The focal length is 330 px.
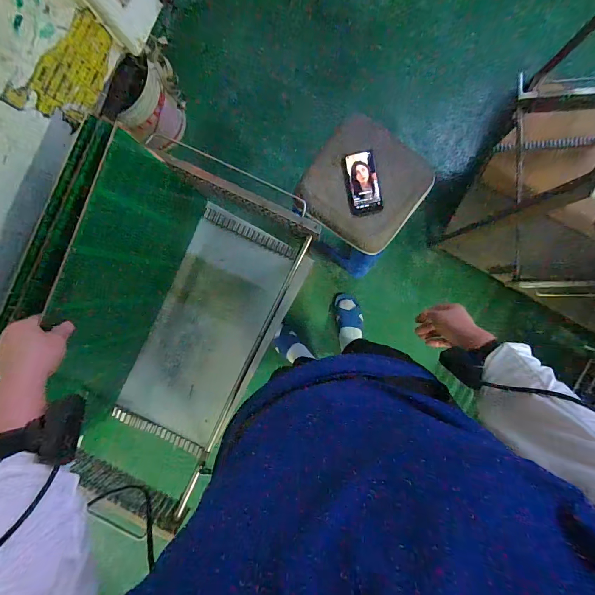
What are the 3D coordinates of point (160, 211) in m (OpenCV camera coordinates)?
(-0.330, -0.206, 0.806)

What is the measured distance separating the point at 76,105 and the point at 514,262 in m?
1.304

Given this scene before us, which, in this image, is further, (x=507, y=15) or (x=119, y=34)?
(x=507, y=15)

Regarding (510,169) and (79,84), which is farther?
(510,169)

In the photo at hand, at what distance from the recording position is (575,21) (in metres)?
1.044

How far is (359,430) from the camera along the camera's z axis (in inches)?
13.39

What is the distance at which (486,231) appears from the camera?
3.931 feet

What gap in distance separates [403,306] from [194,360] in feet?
2.850

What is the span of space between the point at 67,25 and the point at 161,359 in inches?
26.87

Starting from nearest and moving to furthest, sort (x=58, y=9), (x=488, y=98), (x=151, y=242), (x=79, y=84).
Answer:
(x=58, y=9), (x=79, y=84), (x=151, y=242), (x=488, y=98)

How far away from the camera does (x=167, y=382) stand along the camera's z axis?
2.909 ft

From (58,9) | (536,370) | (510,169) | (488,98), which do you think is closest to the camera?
(536,370)

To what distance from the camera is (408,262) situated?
1.341 meters

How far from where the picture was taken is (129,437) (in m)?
0.878

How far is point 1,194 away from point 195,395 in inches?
23.56

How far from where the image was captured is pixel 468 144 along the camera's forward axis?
1334mm

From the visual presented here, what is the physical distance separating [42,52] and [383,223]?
738mm

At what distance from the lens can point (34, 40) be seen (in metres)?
0.426

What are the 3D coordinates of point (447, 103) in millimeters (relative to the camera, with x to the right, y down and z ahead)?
(598, -777, 1339)

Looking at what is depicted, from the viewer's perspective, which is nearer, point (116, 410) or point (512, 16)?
point (116, 410)

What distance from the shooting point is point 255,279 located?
0.874m

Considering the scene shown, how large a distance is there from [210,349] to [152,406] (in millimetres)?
213

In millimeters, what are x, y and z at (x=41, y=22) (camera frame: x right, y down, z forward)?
(-324, -348, 424)
